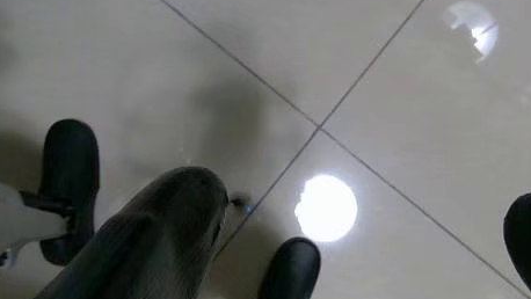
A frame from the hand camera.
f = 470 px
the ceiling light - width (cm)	8.7
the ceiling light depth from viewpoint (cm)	66.2
